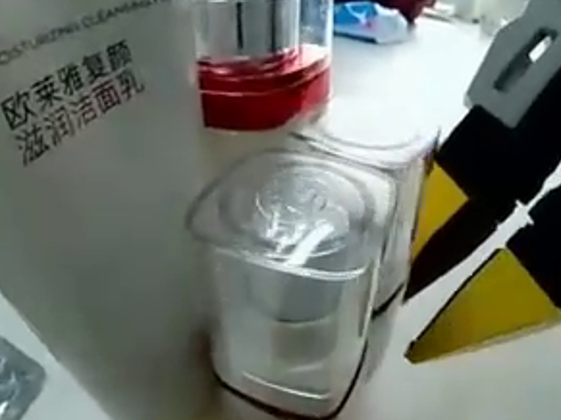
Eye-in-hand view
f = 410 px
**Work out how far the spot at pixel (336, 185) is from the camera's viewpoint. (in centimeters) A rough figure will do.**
6cm

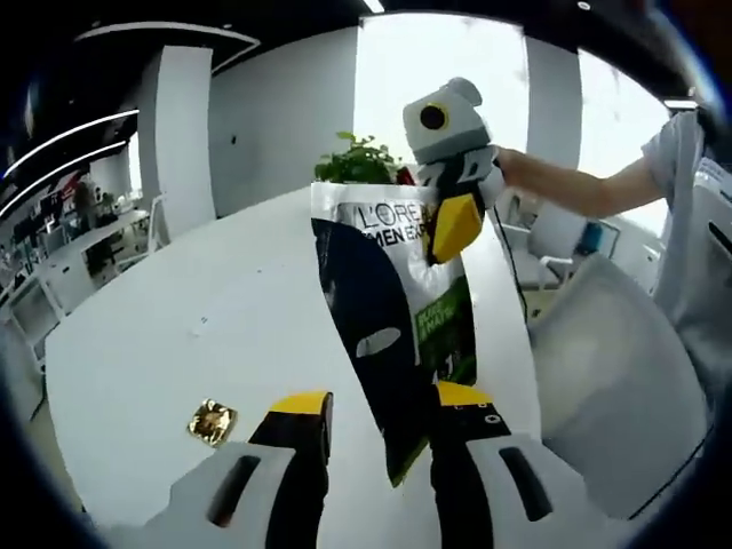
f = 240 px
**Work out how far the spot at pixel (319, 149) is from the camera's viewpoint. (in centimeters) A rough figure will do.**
243cm

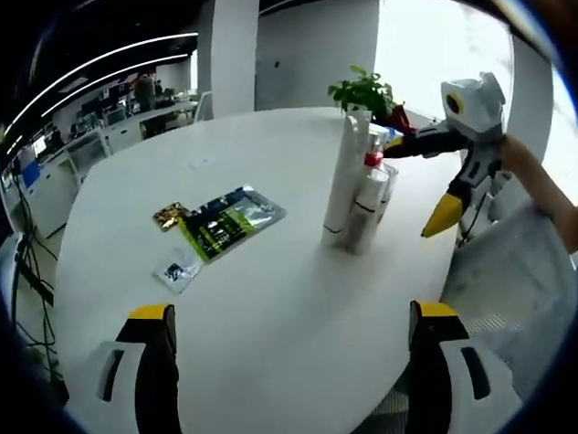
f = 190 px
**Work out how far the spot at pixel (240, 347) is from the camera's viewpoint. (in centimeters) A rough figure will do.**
16cm

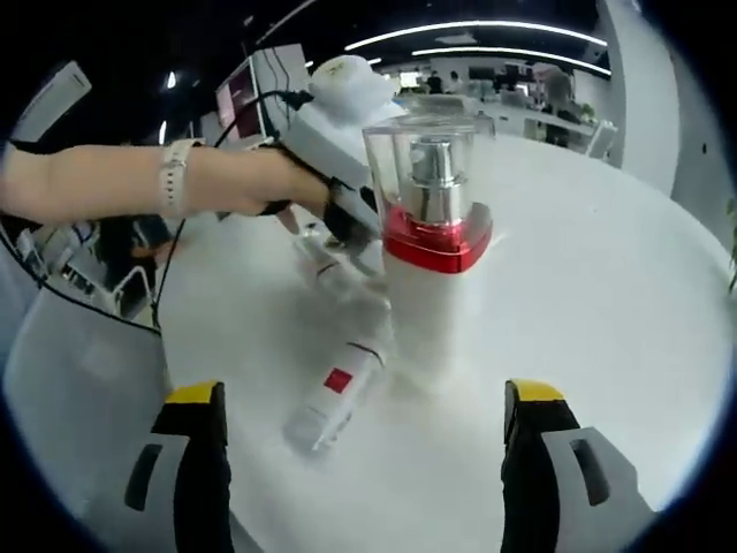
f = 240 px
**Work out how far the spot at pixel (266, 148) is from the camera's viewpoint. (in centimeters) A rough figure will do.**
13cm

